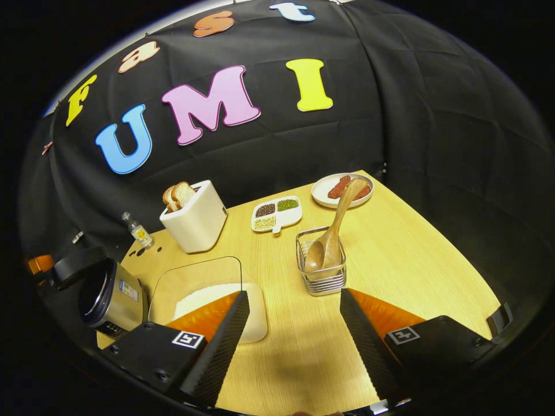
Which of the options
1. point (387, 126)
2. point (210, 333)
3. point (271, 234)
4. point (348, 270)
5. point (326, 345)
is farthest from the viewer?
point (387, 126)

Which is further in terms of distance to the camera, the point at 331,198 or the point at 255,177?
the point at 255,177

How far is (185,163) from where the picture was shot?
67.7 centimetres

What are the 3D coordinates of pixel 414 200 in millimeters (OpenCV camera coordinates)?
(710, -48, 770)

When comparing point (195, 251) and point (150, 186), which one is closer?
point (195, 251)

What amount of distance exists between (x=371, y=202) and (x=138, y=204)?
3.138ft

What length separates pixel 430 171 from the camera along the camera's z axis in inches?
24.68

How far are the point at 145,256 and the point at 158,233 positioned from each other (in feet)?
0.567

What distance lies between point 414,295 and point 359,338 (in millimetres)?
252

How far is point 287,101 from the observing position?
632 mm

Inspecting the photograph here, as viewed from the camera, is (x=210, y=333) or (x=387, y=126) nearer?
(x=210, y=333)

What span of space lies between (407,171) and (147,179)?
123.7 centimetres

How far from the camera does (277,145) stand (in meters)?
0.719

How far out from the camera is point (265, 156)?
28.84 inches

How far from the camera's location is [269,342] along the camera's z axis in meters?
0.236

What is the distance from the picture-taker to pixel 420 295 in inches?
8.45

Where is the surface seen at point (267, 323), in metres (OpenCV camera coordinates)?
(-0.023, 0.236, 0.273)

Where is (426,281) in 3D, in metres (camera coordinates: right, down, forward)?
(0.272, 0.153, 0.233)

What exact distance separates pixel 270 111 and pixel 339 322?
2.548 ft

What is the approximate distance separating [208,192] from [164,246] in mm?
339

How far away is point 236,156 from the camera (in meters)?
0.710

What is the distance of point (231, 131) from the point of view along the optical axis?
65.4 cm

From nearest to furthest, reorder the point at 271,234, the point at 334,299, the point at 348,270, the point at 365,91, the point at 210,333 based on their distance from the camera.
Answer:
1. the point at 210,333
2. the point at 334,299
3. the point at 348,270
4. the point at 271,234
5. the point at 365,91
